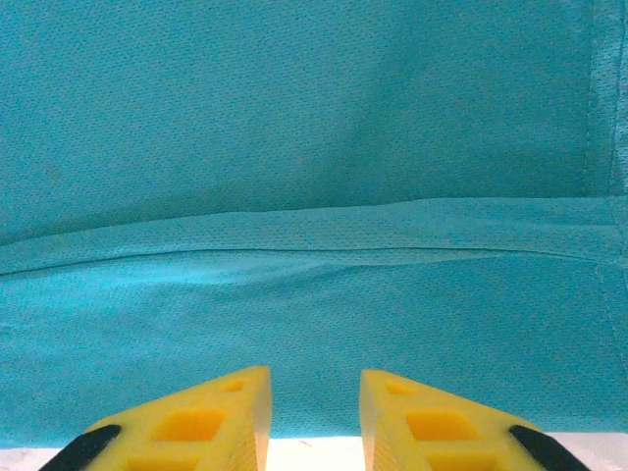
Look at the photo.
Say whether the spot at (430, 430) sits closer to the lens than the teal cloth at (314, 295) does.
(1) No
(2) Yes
2
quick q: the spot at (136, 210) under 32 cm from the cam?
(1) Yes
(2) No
1
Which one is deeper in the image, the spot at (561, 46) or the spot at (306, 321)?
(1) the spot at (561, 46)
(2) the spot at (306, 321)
2
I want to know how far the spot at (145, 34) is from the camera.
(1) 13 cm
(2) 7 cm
1
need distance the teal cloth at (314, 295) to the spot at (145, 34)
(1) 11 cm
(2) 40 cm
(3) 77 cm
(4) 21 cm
1
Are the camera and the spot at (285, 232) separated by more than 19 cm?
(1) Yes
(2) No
2
